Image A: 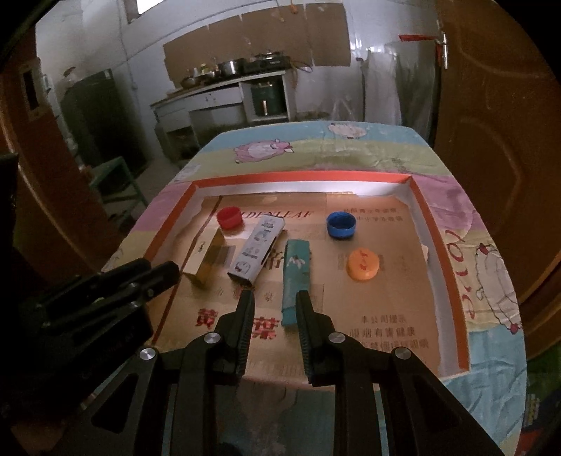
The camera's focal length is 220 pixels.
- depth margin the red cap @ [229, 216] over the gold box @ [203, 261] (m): 0.05
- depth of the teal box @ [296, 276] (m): 0.18
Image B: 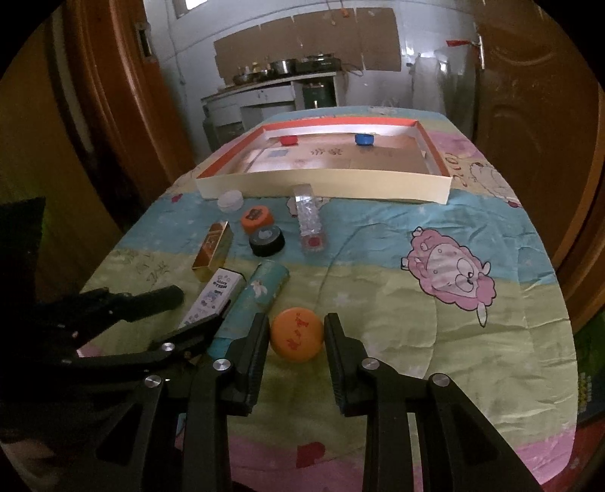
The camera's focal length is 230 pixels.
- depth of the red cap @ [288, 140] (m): 0.36
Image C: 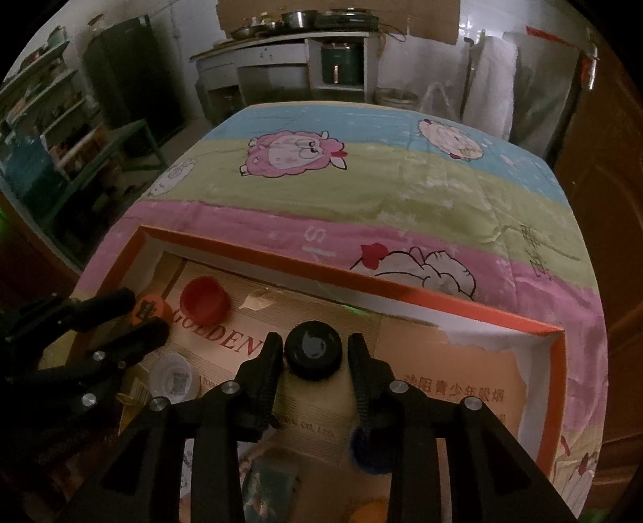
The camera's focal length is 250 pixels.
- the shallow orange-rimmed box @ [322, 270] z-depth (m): 0.12
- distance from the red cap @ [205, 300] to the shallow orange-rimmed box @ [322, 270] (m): 0.08
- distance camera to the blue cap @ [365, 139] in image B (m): 0.30
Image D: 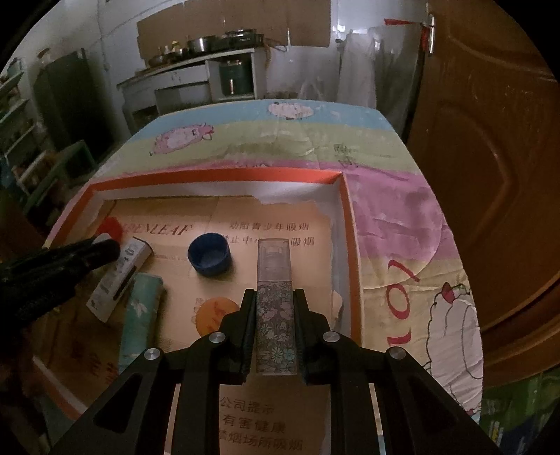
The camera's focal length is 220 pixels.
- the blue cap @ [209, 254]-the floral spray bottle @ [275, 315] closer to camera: floral spray bottle
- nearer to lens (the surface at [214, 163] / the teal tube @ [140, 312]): teal tube @ [140, 312]
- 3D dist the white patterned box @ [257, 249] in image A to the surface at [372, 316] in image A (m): 0.12
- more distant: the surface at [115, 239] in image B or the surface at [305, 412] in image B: surface at [115, 239] in image B
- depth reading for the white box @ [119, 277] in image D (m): 0.13
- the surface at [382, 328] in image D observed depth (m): 0.12
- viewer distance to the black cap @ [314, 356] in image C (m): 0.12
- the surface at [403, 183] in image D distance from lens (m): 0.21
